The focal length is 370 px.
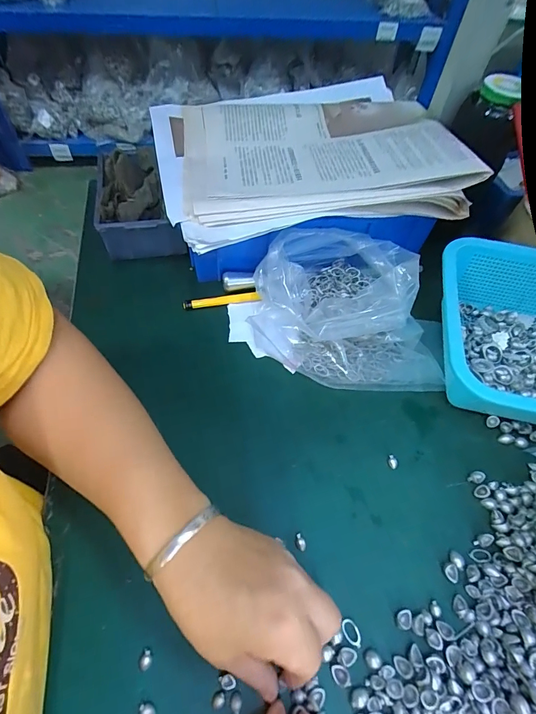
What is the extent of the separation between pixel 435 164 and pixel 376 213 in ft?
0.210

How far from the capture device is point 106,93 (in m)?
1.816

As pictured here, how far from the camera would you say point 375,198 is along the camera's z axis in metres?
0.333

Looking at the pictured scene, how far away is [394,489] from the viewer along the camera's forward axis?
0.307 m

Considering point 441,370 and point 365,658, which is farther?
point 441,370

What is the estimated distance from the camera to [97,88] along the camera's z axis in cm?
185.2

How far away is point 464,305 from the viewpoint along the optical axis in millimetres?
408

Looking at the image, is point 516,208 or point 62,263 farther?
point 62,263

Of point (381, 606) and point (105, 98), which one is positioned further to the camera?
point (105, 98)

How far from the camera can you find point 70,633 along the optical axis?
9.68 inches

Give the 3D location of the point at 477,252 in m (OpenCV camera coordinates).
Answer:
(0.211, -0.106, 0.369)

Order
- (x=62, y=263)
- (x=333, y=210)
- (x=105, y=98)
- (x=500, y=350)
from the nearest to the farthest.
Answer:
(x=333, y=210) < (x=500, y=350) < (x=62, y=263) < (x=105, y=98)

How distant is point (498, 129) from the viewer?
37.7 cm

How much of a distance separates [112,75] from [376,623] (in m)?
2.432

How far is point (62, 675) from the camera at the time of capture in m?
0.234

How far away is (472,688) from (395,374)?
9.20 inches

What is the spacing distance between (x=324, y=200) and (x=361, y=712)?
37.9cm

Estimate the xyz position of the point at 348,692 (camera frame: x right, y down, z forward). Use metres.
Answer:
(0.052, 0.217, 0.236)

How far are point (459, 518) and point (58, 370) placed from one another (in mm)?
327

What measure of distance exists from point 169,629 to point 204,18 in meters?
2.037

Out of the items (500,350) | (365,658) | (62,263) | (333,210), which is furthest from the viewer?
(62,263)

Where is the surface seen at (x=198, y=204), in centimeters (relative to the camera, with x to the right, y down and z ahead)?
(-6.1, -13.5, 32.3)

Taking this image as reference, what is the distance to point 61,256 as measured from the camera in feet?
5.141
